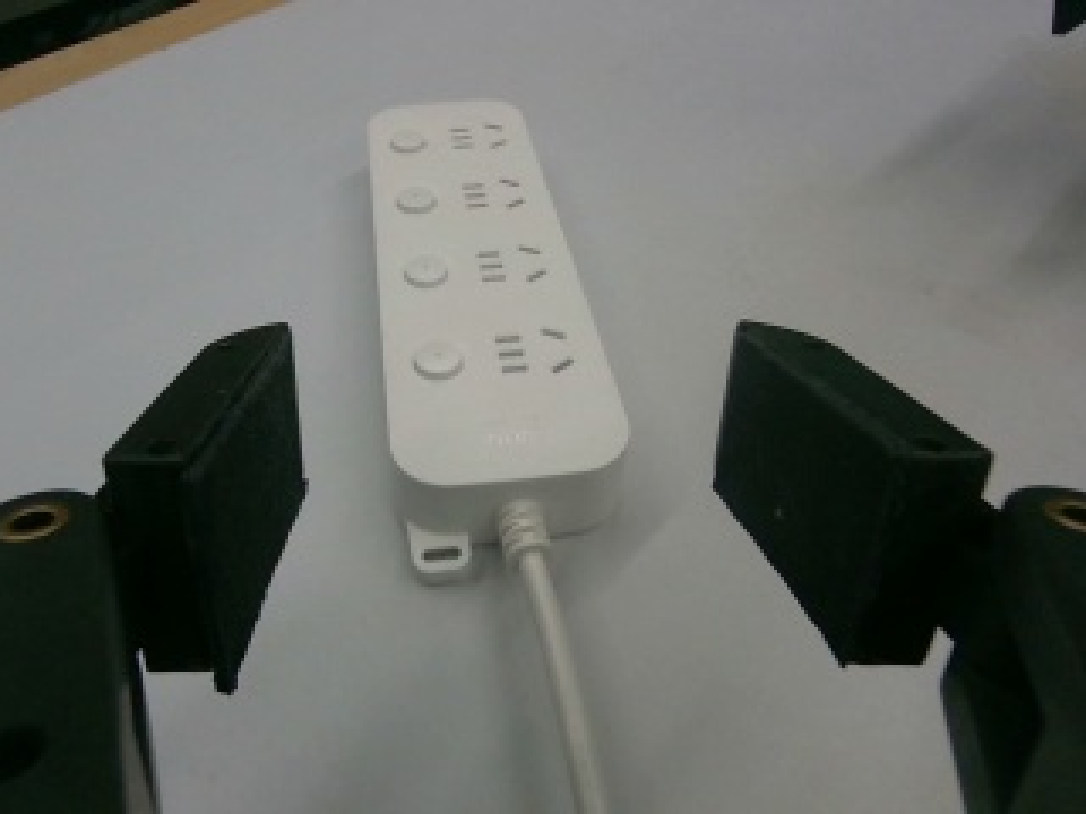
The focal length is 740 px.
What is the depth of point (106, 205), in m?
0.336
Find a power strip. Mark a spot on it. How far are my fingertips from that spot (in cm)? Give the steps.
Where the fingertips would meet: pixel (527, 420), depth ≈ 11.2 cm
Power strip: pixel (507, 432), depth ≈ 20.6 cm
Ahead = object depth - fingertip depth = 20.6 - 11.2 = 9.4 cm
Right of the fingertips ≈ 0.3 cm
Down from the fingertips ≈ 0.5 cm
Distance = √(ahead² + right² + down²) = √(9.4² + 0.3² + 0.5²) = 9.4 cm
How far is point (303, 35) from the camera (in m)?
0.447
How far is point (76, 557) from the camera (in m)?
0.067
